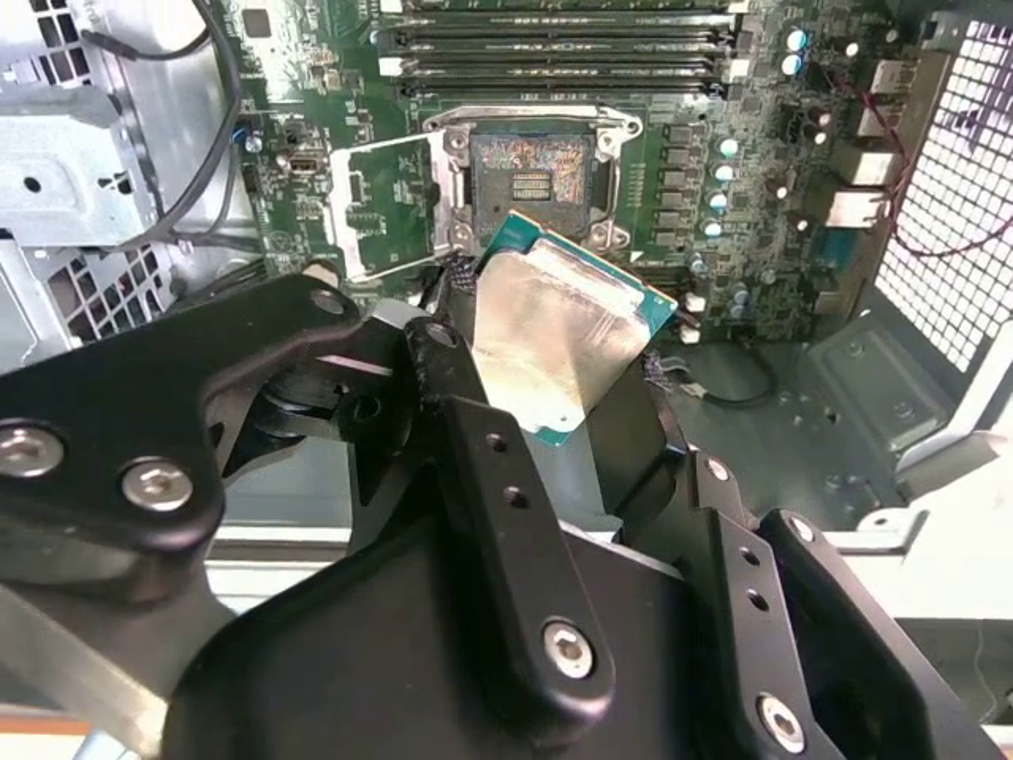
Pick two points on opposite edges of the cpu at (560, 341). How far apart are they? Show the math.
Actual span ≈ 4.0 cm
Endpoints: (475, 292), (618, 375)
Span in pixels = sqrt((618 - 475)^2 + (375 - 292)^2) = 165 px
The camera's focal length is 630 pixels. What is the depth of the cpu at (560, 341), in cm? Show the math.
Distance = focal length * actual span / span in pixels = 630 * 4.0 / 165 = 15.3 cm
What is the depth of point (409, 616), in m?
0.065
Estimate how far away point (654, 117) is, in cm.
29.0
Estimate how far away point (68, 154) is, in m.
0.225
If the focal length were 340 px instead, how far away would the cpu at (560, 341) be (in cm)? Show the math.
Distance = focal length * actual span / span in pixels = 340 * 4.0 / 165 = 8.2 cm
